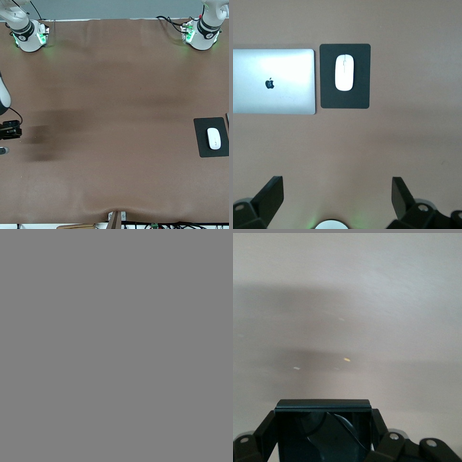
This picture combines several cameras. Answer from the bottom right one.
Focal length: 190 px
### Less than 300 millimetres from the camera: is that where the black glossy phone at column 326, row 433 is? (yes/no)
Yes.

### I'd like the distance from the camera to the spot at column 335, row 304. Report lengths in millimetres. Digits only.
265

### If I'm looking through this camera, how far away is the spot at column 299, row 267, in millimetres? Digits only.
249

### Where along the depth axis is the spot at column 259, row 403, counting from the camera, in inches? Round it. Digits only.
12

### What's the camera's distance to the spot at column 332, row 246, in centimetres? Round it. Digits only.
24

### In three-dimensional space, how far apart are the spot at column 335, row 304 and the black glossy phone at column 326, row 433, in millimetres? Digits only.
178

